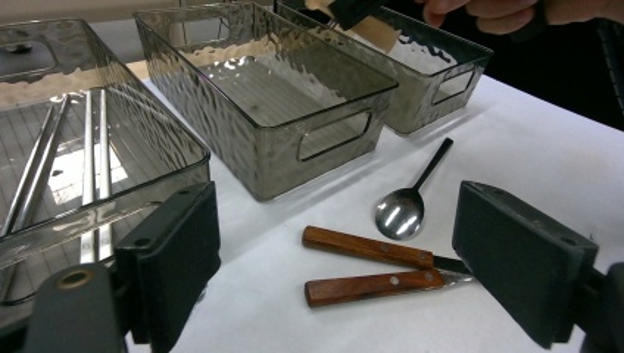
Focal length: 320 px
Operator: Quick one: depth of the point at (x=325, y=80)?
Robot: The camera is 37.1 centimeters from the point at (x=325, y=80).
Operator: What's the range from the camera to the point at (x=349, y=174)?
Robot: Somewhere near 31.1 centimeters.
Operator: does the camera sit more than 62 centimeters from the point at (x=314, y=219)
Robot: nope
